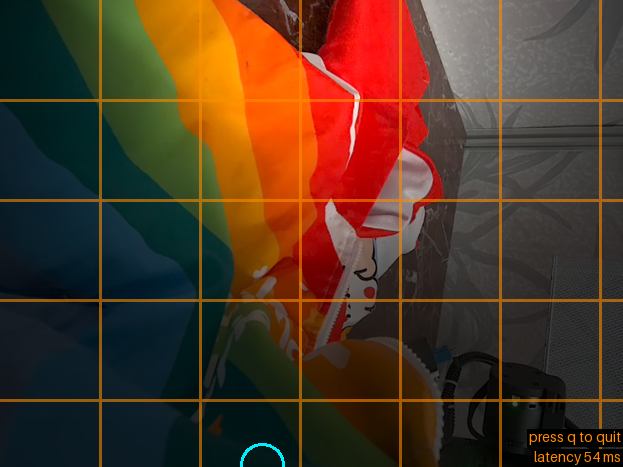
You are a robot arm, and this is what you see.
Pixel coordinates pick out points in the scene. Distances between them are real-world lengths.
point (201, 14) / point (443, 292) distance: 25.5 inches
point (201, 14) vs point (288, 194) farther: Point (288, 194)
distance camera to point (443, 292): 30.0 inches
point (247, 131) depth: 10.1 inches
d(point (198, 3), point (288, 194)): 4.0 inches
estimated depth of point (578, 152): 30.3 inches
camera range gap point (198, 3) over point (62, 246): 2.3 inches
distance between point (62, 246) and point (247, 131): 4.6 inches
